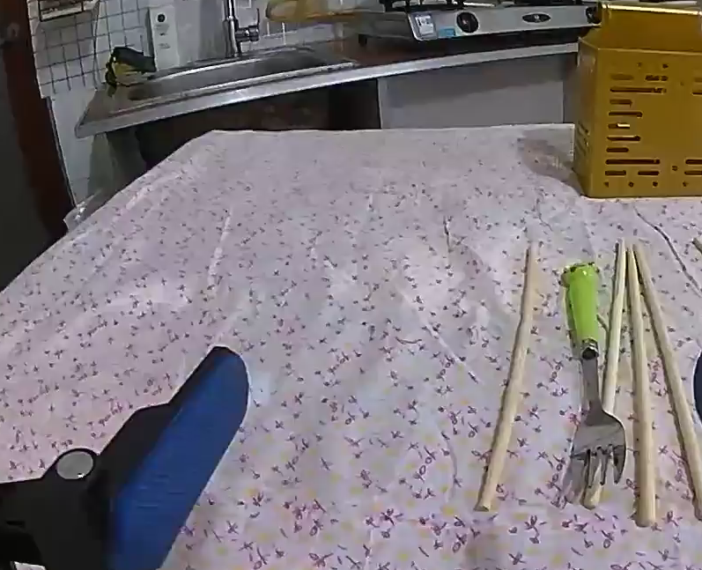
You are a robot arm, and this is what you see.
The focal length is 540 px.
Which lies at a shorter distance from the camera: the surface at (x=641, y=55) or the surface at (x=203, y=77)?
the surface at (x=641, y=55)
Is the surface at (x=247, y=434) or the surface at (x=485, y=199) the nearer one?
the surface at (x=247, y=434)
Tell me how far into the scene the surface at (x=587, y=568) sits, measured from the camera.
approx. 0.168 meters
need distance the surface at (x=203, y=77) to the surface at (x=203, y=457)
approx. 1.252 meters
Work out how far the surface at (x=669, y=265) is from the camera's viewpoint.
approx. 0.323 meters
